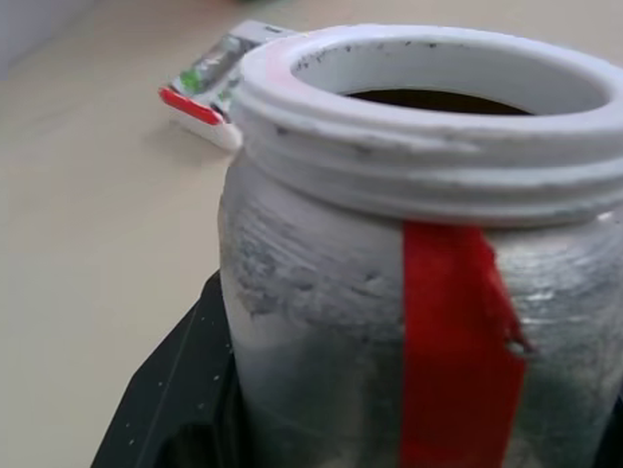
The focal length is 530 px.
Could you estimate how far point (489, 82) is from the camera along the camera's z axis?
0.066 m

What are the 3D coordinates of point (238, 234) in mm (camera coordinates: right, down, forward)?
(-8, 0, 60)

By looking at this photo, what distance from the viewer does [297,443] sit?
59mm

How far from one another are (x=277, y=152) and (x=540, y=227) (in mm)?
29

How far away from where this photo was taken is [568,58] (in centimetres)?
6.1

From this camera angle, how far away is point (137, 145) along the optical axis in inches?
12.22

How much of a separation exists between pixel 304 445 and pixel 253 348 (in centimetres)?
1.2

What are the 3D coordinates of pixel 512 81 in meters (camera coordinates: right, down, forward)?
(0.025, -0.019, 0.065)

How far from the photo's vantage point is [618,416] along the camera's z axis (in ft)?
0.193

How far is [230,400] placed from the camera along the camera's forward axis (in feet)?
0.203

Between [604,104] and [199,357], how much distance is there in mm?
57

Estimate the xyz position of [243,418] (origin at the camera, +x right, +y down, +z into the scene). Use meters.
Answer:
(-0.008, 0.022, 0.064)

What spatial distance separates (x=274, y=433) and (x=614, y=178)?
0.152ft

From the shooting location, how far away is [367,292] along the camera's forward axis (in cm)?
5.4

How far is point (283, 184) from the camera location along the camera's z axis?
5.7cm

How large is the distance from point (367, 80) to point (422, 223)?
0.077ft

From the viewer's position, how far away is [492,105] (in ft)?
0.219
